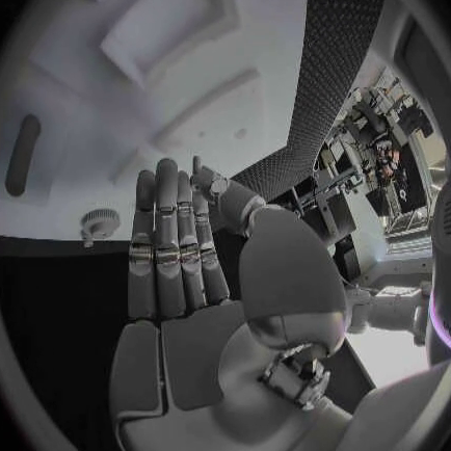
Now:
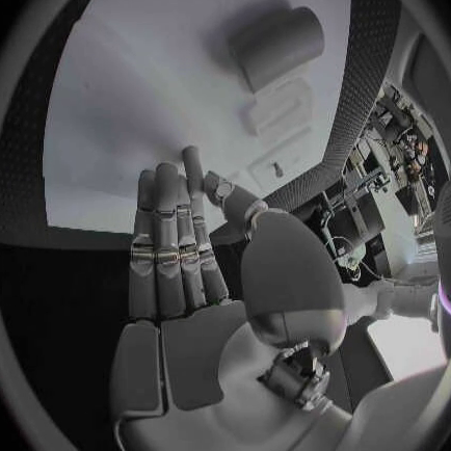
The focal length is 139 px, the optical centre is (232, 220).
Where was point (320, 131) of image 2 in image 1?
[277, 88]
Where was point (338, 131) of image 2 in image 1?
[307, 100]
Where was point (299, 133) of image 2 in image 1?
[235, 81]
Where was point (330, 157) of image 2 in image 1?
[298, 142]
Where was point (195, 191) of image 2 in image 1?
moved
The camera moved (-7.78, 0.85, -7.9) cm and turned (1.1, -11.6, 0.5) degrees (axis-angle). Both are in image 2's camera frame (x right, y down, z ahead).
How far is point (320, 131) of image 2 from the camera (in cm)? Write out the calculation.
In image 1: (277, 88)
Lens distortion: too large to triangulate
Depth ~ 18.8 cm
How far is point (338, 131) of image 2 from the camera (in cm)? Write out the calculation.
In image 1: (307, 100)
Lens distortion: too large to triangulate
Depth ~ 21.0 cm
